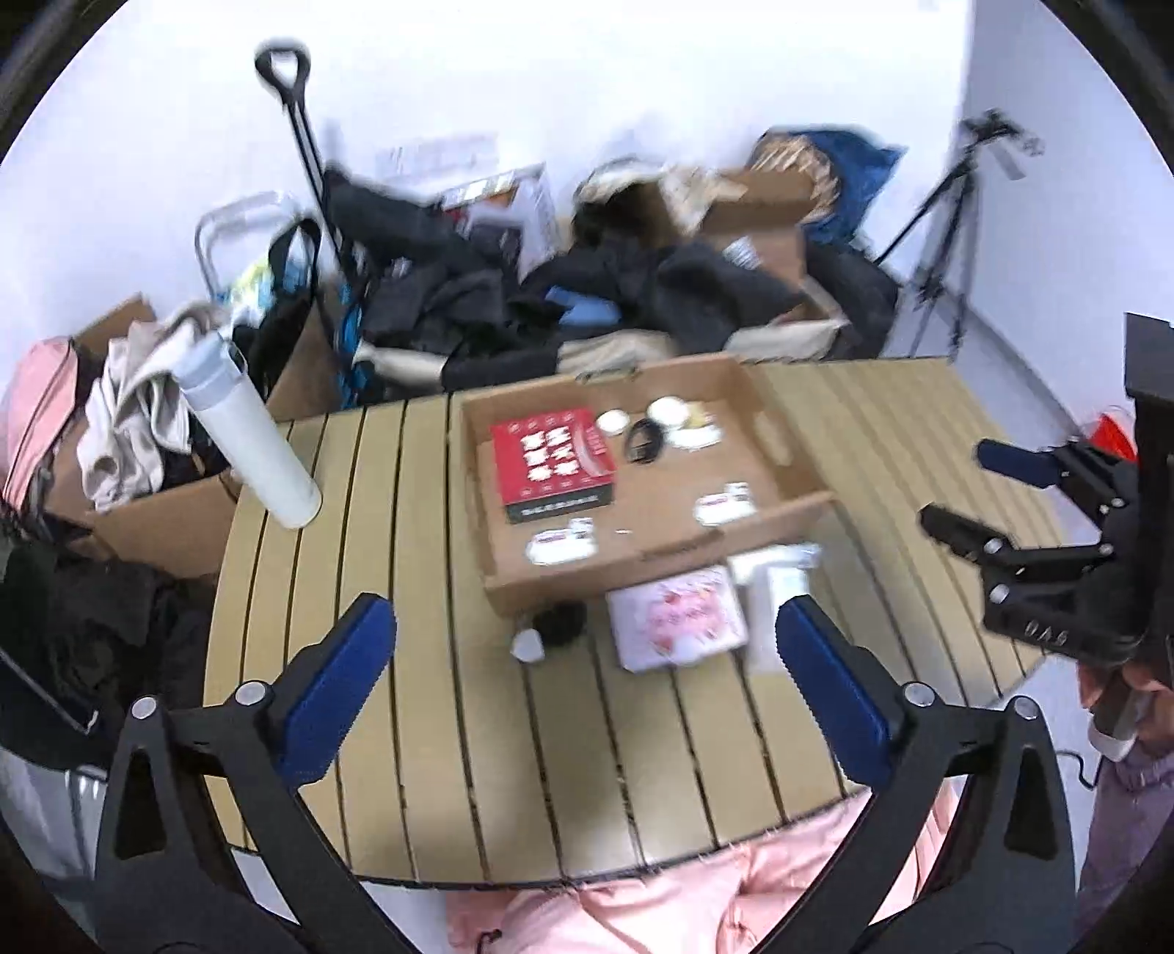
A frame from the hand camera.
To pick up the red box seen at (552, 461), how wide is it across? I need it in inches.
Approx. 4.3 inches
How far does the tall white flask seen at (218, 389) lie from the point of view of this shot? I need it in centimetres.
Approx. 27.2 centimetres
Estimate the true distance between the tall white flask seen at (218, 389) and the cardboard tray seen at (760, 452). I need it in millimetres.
Approx. 530 millimetres
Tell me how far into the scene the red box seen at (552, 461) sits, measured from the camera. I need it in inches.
Approx. 17.0 inches
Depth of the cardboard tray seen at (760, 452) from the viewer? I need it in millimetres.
Approx. 471 millimetres
